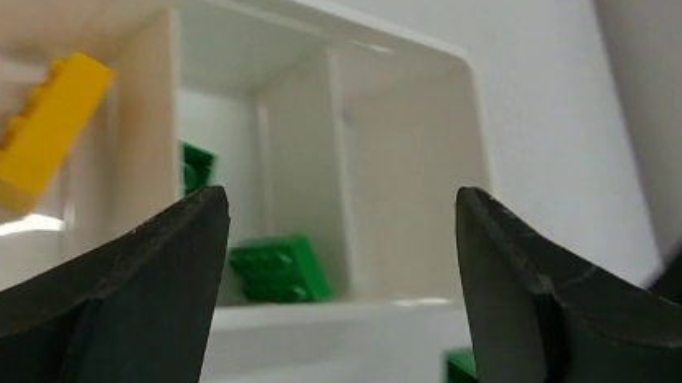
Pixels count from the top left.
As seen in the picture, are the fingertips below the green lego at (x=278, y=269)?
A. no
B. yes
A.

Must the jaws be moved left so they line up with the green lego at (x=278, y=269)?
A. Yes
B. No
A.

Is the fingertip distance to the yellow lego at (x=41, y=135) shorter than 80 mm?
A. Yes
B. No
B.

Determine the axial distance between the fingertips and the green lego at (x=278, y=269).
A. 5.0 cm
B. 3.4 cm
A.

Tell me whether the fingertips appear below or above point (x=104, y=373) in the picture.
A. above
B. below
A.

